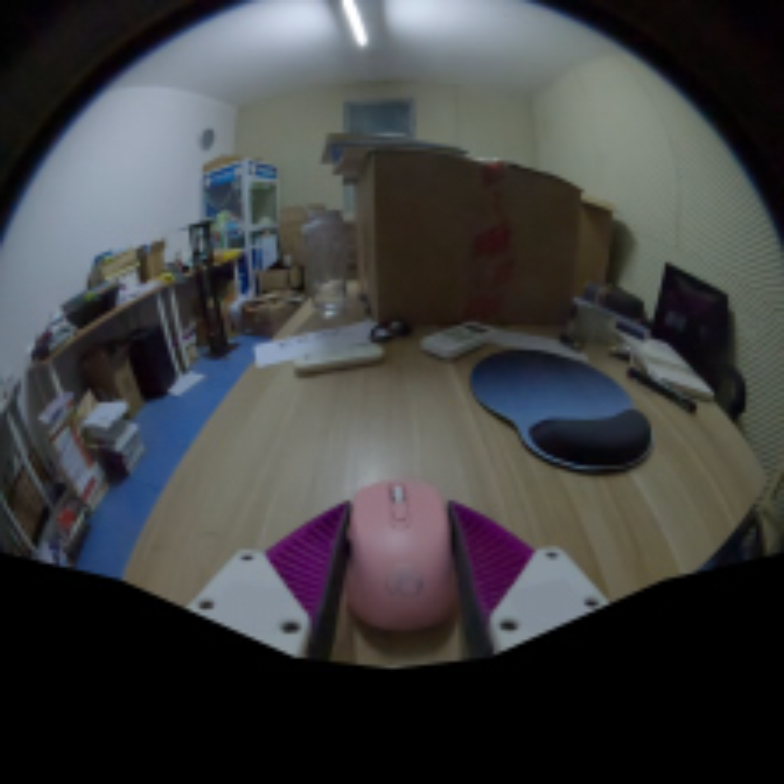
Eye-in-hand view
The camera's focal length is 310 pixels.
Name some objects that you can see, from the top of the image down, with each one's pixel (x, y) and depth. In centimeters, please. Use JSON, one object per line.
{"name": "large cardboard box", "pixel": [292, 218], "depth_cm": 267.8}
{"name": "clear plastic bottle", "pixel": [323, 236], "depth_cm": 51.4}
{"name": "large cardboard box", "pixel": [442, 239], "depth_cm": 45.8}
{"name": "large cardboard box", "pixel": [152, 260], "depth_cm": 160.8}
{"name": "large cardboard box", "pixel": [271, 281], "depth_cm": 282.1}
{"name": "large cardboard box", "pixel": [264, 316], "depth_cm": 244.0}
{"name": "white paper sheet", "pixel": [498, 337], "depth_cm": 49.7}
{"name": "white calculator", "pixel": [456, 341], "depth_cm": 43.6}
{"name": "white power strip", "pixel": [351, 355], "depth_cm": 40.3}
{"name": "white paper sheet", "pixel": [267, 355], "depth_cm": 44.5}
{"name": "black mouse pad", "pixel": [565, 411], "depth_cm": 29.9}

